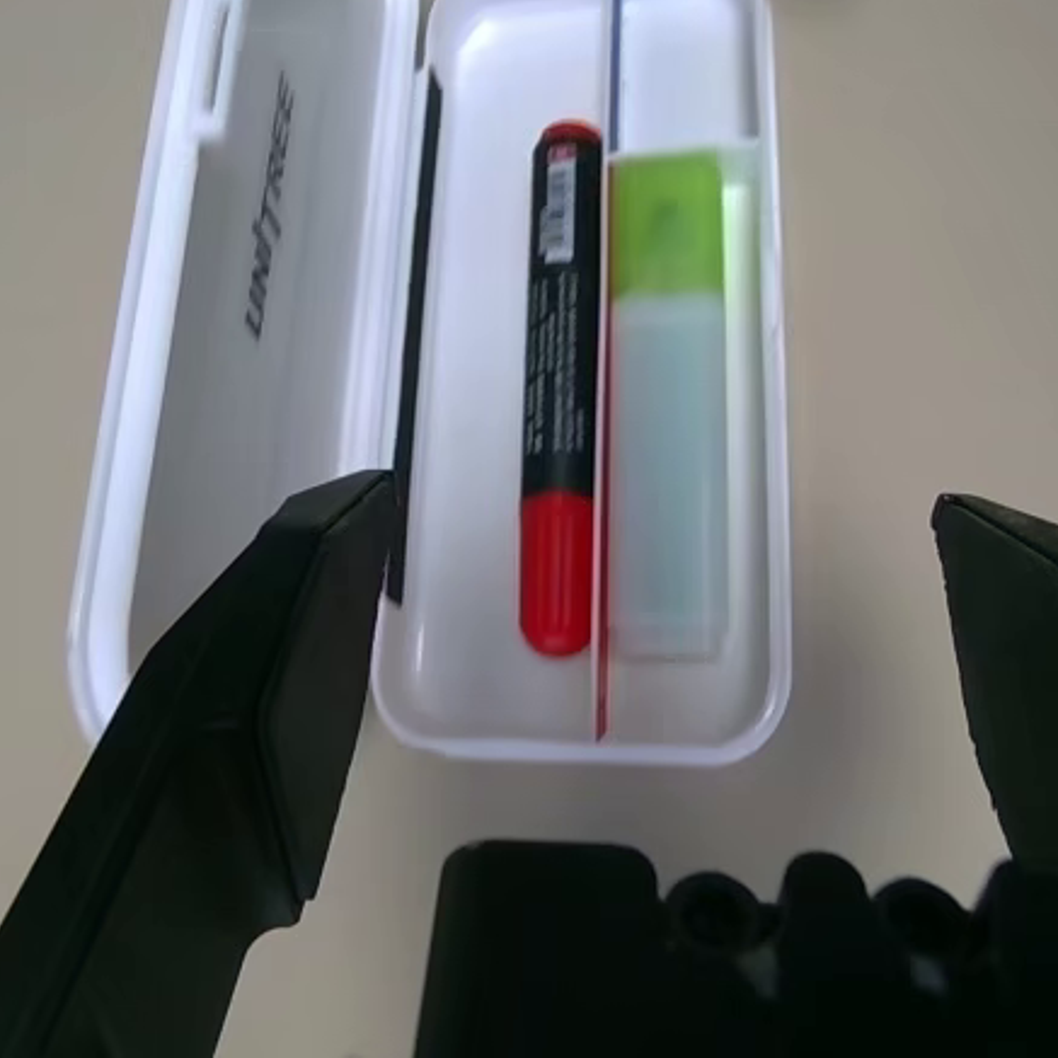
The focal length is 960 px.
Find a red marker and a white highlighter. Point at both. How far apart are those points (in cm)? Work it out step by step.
Red marker: pixel (555, 378), depth ≈ 21.3 cm
White highlighter: pixel (674, 478), depth ≈ 21.1 cm
Gap across the image ≈ 3.4 cm
Depth gap = 21.3 − 21.1 = 0.2 cm
Straight-line distance = √(gap across the image² + depth gap²) = √(3.4² + 0.2²) = 3.4 cm
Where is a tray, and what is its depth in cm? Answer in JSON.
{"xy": [696, 42], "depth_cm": 24.5}
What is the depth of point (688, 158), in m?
0.227
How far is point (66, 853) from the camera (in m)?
0.067
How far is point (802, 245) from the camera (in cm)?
22.7
